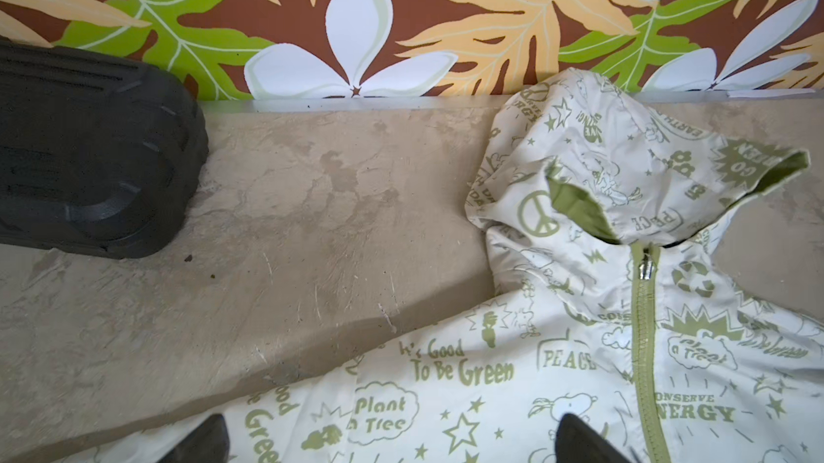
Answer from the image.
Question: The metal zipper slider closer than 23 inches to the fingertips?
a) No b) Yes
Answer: b) Yes

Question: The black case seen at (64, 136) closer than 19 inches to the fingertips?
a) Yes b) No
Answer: a) Yes

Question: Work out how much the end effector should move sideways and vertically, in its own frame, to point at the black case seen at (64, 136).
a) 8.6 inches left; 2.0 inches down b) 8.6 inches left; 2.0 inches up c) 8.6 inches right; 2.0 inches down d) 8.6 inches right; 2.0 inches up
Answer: b) 8.6 inches left; 2.0 inches up

